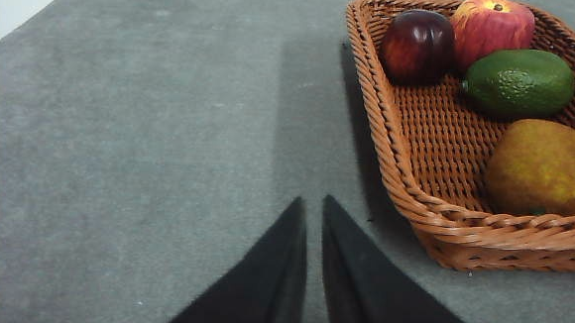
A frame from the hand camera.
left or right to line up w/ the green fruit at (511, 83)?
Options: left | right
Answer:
right
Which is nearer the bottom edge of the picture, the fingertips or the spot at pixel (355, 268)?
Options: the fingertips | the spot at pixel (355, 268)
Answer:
the spot at pixel (355, 268)
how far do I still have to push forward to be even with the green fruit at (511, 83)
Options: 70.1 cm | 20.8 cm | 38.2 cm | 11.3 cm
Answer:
20.8 cm
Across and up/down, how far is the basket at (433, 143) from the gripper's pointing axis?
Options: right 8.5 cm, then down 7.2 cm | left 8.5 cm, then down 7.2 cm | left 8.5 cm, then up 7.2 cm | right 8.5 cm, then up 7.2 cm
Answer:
right 8.5 cm, then down 7.2 cm
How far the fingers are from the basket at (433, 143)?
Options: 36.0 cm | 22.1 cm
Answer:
22.1 cm
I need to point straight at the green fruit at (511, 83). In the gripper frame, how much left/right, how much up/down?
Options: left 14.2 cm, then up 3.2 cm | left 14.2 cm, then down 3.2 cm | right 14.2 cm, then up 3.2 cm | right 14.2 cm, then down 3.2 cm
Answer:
right 14.2 cm, then down 3.2 cm
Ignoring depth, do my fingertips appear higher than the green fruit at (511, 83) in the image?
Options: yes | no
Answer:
no
